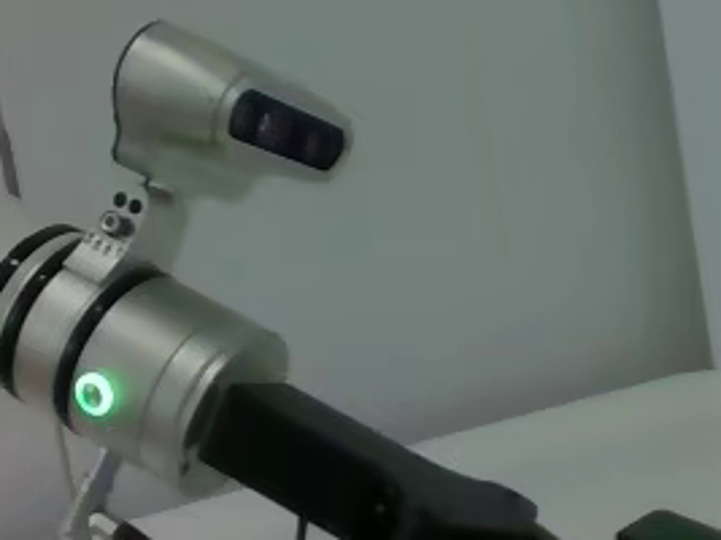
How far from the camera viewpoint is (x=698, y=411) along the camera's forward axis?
866 mm

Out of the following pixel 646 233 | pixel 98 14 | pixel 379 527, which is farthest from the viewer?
pixel 646 233

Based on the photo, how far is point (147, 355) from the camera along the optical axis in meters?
0.503

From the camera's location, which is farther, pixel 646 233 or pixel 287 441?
pixel 646 233

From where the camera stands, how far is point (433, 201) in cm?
90.6

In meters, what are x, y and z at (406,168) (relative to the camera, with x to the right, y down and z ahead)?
(0.025, -0.056, 0.897)

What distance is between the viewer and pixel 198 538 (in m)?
0.789

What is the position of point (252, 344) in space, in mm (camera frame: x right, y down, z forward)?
(-33, 23, 509)

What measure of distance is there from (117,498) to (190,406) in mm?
368

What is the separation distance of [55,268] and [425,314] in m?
0.415

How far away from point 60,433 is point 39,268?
331 millimetres

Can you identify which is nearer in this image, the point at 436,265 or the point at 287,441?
the point at 287,441

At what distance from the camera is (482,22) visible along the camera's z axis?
2.965 feet

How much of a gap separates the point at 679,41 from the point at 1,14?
0.374 m

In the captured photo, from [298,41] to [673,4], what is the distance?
219mm

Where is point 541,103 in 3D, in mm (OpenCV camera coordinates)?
(103, -95, 925)

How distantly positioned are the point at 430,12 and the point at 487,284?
0.158m

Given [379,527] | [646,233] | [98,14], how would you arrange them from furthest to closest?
[646,233]
[98,14]
[379,527]

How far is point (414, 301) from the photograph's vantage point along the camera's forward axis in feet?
2.981

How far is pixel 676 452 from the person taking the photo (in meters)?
0.803

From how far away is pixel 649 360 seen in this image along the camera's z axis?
3.200 ft

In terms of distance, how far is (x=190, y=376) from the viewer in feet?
1.632

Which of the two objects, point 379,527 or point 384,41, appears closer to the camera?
point 379,527
